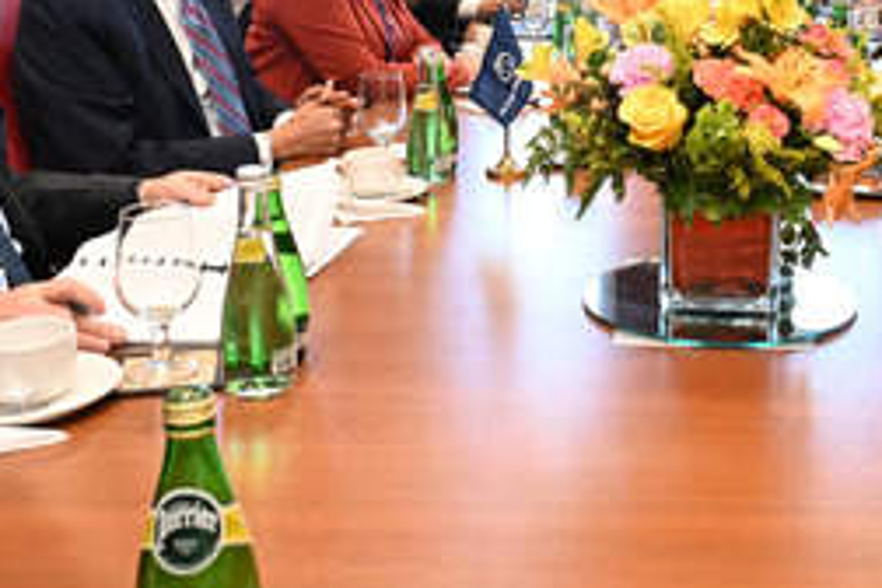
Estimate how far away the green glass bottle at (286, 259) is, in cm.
153.0
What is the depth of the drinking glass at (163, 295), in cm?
140.1
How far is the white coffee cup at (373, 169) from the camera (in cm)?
227.7
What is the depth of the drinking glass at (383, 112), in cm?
237.5
